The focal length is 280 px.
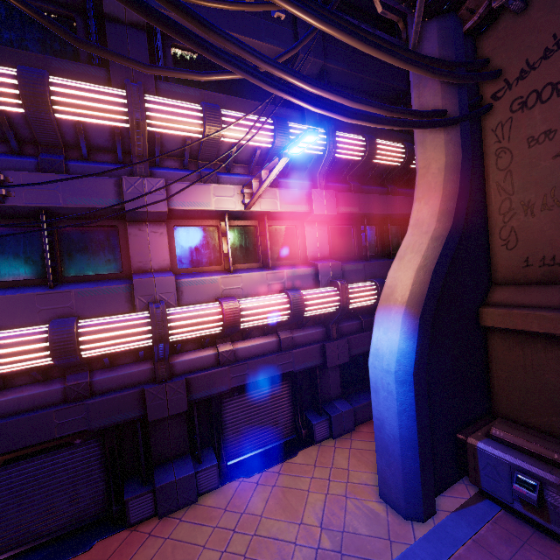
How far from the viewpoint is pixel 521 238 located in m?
6.80

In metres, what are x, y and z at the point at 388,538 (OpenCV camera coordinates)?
(2.11, 5.00, 5.41)

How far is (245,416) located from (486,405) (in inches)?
254

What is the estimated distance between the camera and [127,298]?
245 inches

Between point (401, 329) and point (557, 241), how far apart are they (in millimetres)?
4180

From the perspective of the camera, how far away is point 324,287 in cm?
855

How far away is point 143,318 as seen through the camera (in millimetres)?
5902

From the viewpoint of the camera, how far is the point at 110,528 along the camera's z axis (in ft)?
20.2

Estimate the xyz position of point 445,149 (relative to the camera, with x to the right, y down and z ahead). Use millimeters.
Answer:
(3884, -3064, 6559)

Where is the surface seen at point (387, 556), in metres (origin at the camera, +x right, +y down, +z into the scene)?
(1.95, 5.03, 5.08)

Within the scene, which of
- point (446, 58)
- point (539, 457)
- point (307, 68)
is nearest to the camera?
point (539, 457)

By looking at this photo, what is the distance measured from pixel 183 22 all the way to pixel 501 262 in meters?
10.1

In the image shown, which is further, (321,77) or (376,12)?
(376,12)

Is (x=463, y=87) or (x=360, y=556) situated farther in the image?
(x=463, y=87)

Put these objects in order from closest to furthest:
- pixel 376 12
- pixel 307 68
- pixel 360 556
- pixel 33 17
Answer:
pixel 33 17, pixel 360 556, pixel 307 68, pixel 376 12

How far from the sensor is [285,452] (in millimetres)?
8195

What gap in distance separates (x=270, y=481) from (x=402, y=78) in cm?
1405

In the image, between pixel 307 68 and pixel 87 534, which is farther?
pixel 307 68

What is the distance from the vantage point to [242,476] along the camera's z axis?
291 inches

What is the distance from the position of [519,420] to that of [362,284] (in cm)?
502

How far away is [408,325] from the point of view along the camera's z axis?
5734mm

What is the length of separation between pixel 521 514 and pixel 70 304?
392 inches

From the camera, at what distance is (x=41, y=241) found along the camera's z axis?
20.0 feet
